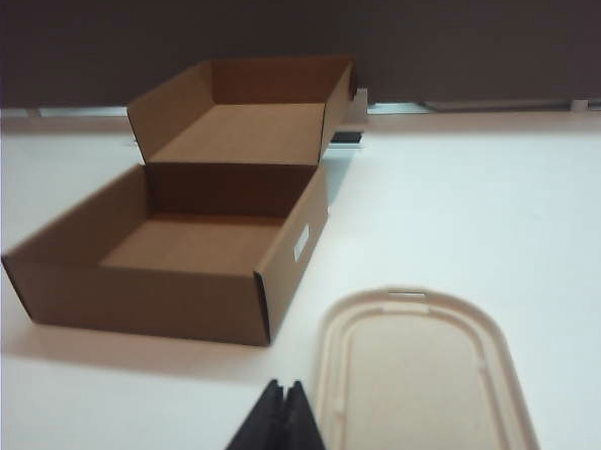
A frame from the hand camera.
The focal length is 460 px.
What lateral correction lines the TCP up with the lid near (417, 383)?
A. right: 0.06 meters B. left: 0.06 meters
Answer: A. right: 0.06 meters
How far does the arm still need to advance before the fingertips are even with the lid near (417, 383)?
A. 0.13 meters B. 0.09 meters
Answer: A. 0.13 meters
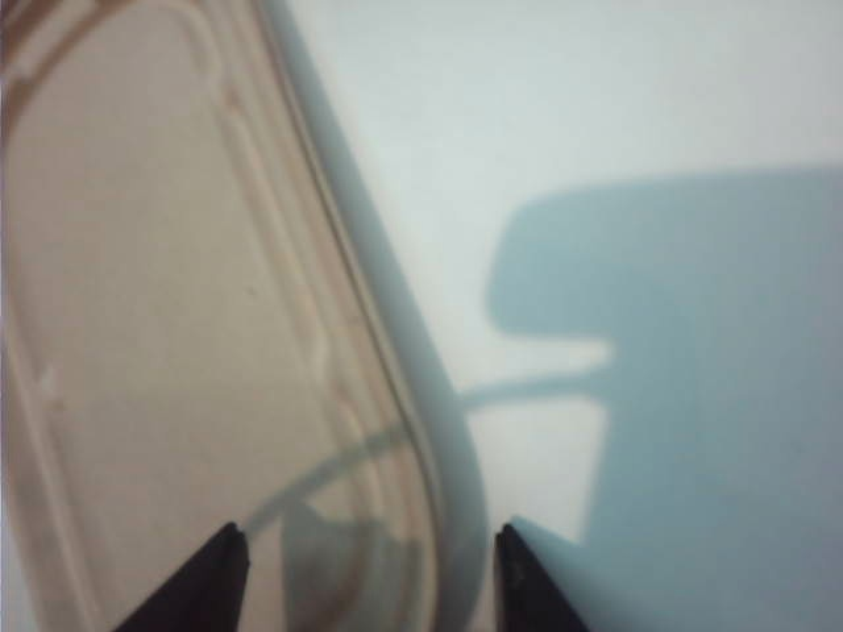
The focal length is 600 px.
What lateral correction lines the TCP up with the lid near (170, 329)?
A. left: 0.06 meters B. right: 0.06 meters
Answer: A. left: 0.06 meters
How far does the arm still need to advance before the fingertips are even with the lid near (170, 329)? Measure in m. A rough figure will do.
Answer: 0.06 meters
